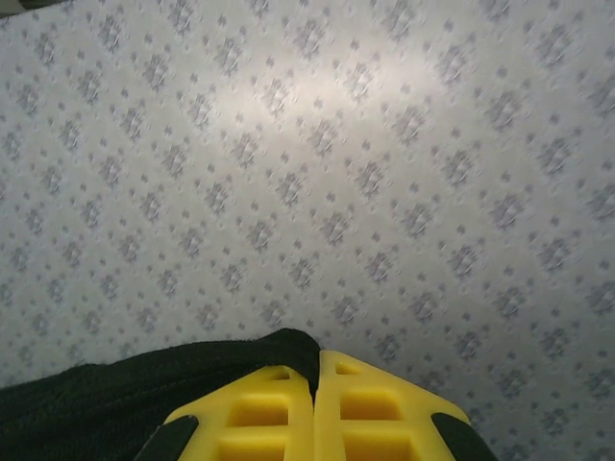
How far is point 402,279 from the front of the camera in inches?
21.38

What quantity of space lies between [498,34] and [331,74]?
207 millimetres

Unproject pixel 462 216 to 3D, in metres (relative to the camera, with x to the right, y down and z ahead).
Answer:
(0.208, -0.019, 0.506)

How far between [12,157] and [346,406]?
768 mm

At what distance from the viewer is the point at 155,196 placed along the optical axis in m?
0.591

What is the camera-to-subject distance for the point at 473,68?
1.516 feet

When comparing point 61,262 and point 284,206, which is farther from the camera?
point 61,262

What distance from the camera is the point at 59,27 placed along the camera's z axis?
556mm

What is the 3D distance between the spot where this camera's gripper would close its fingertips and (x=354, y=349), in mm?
517

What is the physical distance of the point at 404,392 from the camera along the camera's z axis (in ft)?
0.228

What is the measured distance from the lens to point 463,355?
551 millimetres

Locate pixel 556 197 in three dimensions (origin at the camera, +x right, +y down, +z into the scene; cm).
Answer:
(31.8, -4.3, 47.7)

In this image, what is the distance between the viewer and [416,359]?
567 mm

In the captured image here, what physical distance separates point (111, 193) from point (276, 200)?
277 millimetres

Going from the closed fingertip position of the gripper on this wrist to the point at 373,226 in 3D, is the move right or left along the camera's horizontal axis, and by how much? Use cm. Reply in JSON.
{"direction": "right", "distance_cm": 9.0}

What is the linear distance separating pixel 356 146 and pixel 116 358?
22.44 inches

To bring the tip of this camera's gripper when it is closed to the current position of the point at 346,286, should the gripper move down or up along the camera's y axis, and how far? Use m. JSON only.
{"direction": "down", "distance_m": 0.048}

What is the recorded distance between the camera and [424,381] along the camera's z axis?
1.881 feet

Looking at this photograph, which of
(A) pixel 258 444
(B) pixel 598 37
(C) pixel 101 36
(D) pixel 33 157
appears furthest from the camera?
(D) pixel 33 157

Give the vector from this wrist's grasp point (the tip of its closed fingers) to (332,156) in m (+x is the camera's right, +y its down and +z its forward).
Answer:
(0.031, -0.140, 0.429)

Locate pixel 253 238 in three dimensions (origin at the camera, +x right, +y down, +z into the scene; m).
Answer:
(-0.085, 0.012, 0.574)

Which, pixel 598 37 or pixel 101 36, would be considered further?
pixel 101 36

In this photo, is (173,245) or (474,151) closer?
(474,151)

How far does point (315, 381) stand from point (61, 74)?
0.684 m

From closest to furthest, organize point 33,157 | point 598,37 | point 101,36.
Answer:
1. point 598,37
2. point 101,36
3. point 33,157

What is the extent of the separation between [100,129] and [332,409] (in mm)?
642

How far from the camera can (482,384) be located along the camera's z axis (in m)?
0.556
